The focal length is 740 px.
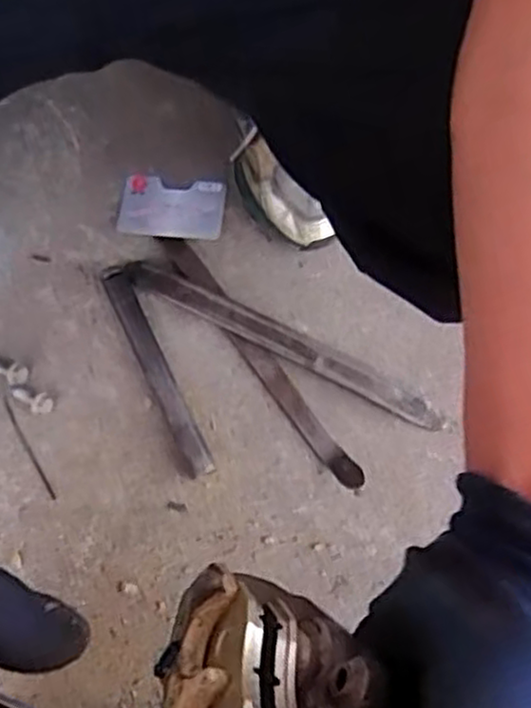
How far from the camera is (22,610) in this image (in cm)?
21.1

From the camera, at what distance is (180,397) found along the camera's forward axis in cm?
57.9

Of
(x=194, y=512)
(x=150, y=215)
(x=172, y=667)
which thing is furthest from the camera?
(x=150, y=215)

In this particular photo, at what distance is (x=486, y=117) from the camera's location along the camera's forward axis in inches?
9.86

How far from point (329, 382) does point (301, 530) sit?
4.56 inches

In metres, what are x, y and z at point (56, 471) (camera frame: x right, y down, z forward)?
(-0.164, 0.092, 0.582)

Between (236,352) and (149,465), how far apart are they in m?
0.112

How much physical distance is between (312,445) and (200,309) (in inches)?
5.54

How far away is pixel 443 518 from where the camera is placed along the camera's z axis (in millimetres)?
556

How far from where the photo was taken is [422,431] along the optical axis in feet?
1.890

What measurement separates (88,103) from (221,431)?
1.030ft

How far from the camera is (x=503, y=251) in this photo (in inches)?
9.77

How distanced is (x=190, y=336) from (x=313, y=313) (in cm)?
10.3

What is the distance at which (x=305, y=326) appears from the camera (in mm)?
608

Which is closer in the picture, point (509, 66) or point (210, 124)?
point (509, 66)

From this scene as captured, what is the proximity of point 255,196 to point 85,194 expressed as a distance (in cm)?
15.0

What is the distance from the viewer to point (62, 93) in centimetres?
65.7

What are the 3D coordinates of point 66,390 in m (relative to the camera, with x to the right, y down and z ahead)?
(-0.161, 0.029, 0.597)

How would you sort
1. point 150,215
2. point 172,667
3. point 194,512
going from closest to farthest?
1. point 172,667
2. point 194,512
3. point 150,215

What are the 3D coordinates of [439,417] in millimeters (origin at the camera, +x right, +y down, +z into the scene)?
(135, 49, 576)

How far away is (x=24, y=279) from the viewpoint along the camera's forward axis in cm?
62.1

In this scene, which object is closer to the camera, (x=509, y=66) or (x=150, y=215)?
(x=509, y=66)
